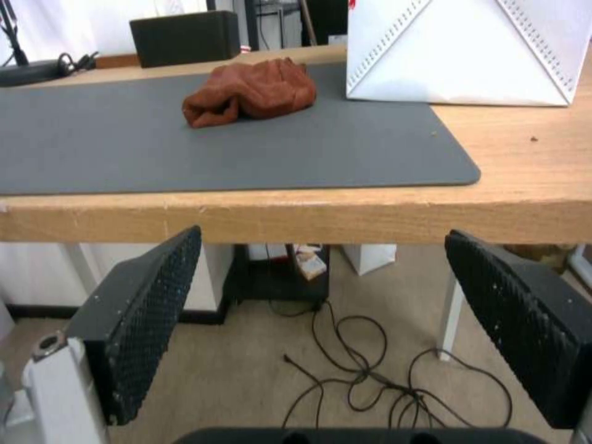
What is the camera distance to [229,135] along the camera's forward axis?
0.899 ft

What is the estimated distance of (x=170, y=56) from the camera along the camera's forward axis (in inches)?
27.88

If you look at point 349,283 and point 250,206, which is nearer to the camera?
point 250,206

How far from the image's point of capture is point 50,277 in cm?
122.4

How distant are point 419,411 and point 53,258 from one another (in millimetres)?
1391

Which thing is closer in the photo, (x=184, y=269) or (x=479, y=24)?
(x=184, y=269)

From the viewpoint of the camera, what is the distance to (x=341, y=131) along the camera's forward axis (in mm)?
258

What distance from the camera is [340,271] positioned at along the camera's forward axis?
4.389 feet

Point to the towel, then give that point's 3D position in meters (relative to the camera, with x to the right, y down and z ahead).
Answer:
(253, 90), at (-0.042, -0.100, 0.292)

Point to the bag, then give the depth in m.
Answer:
[462,50], 0.276 m

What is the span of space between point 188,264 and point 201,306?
1.151 meters

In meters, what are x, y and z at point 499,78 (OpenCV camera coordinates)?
(0.186, -0.104, 0.274)

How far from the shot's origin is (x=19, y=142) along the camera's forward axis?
1.047 ft

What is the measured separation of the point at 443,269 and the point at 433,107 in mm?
1118

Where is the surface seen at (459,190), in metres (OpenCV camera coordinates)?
(0.094, -0.016, 0.173)

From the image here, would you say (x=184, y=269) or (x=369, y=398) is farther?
(x=369, y=398)

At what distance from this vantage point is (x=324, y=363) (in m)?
1.030

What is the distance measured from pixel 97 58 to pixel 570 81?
0.966 meters

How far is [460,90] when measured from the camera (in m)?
0.288
